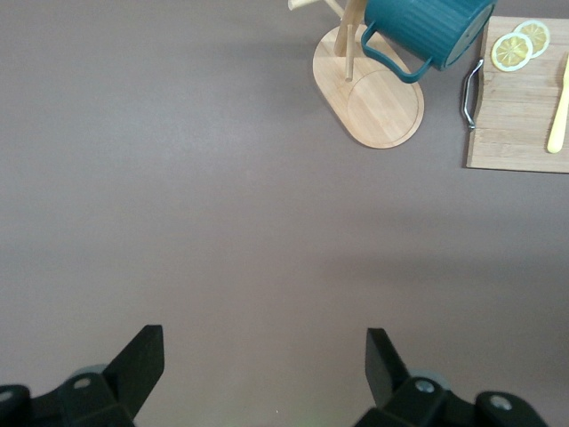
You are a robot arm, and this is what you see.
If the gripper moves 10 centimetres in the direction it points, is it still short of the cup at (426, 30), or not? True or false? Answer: true
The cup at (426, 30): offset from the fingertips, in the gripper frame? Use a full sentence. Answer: Move the gripper 13.8 centimetres right, 22.0 centimetres up and 17.1 centimetres forward.
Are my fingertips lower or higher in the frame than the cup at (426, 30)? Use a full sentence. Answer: The fingertips are lower in the frame.
